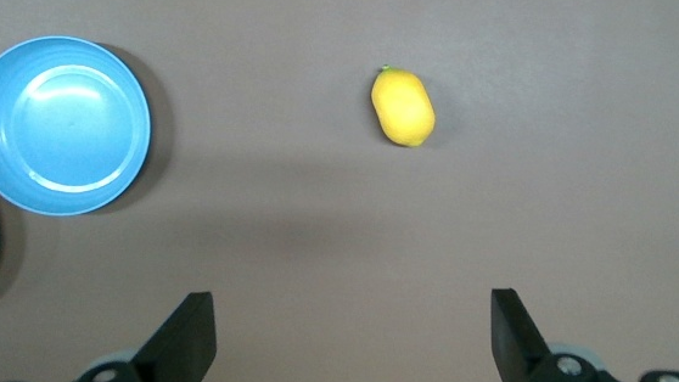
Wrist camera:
Question: Locate the lemon with one point. Not visible? Then just say "absent".
Answer: (403, 106)

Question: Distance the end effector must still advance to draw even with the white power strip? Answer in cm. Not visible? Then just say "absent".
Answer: absent

